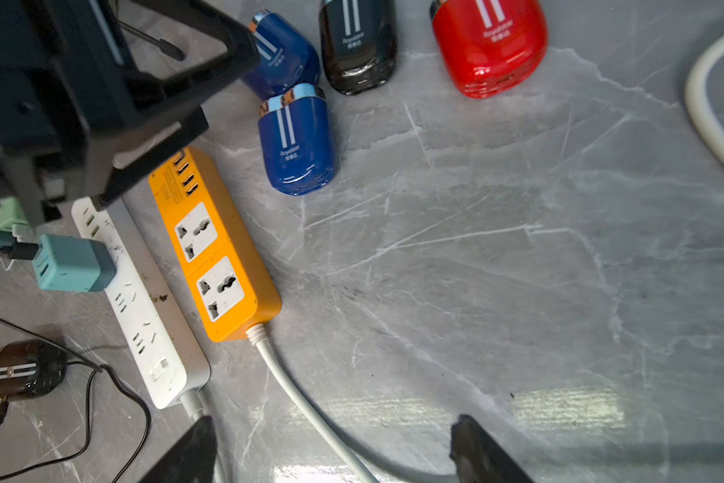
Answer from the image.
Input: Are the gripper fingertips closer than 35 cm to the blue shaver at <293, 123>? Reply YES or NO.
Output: YES
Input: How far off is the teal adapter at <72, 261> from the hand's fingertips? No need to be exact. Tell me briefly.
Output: 27 cm, roughly.
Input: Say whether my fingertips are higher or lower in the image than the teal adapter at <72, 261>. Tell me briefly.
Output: The fingertips are lower in the image.
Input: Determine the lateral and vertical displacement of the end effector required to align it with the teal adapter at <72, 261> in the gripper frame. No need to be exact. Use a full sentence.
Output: It's 21 cm to the left and 3 cm down in the gripper's frame.
